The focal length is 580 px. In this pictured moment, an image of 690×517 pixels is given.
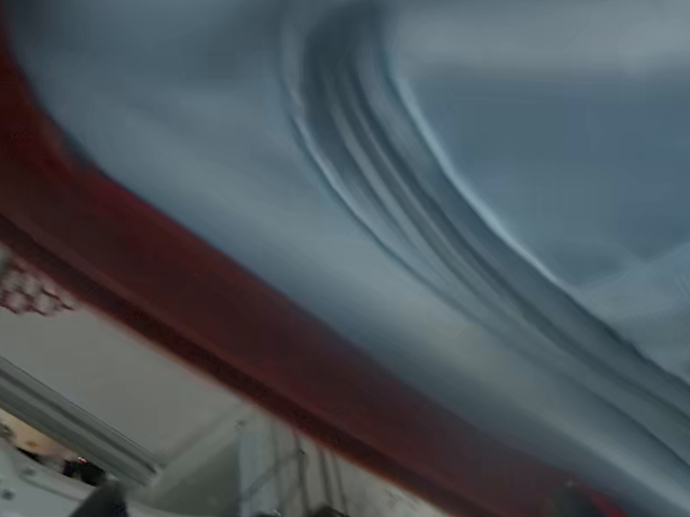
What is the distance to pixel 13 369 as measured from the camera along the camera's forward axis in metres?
0.715

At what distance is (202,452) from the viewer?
0.828 meters

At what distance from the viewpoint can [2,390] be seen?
0.708 meters

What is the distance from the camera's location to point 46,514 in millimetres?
404

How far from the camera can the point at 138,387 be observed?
79.0 centimetres
